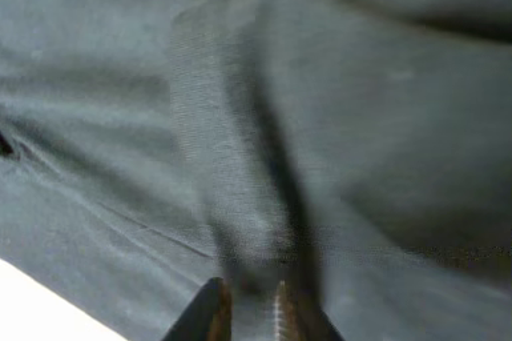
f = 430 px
- How far apart sideways are the gripper tips and the garment at column 197, row 99, and in what direction? Use centimetres. Count right as positive.
= -1.9
- How far must you still advance to be level with the garment at column 197, row 99? Use centimetres.
= 6.9
- Please tell me how far I should go up or down in the gripper's own frame to center on the garment at column 197, row 99. Use centimetres. Count down as positive.
= -2.3
